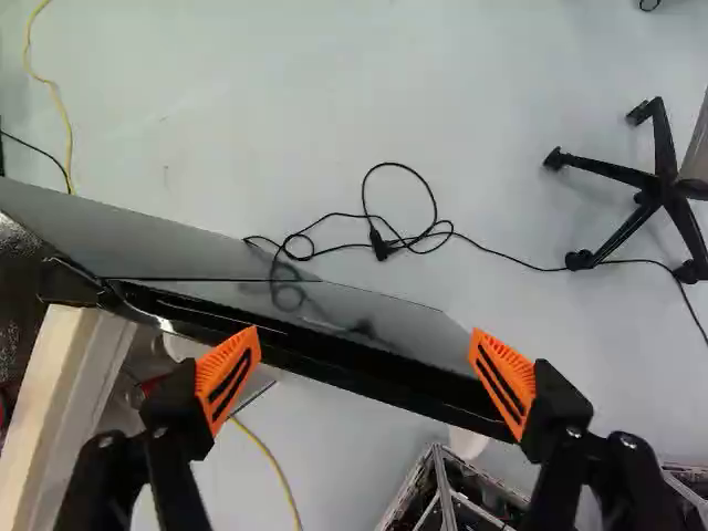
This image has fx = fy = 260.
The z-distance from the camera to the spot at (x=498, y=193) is 39.2 inches.
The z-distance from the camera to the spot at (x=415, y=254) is 40.7 inches.
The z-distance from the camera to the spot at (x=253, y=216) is 44.8 inches.
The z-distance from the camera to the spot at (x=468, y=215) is 39.7 inches.
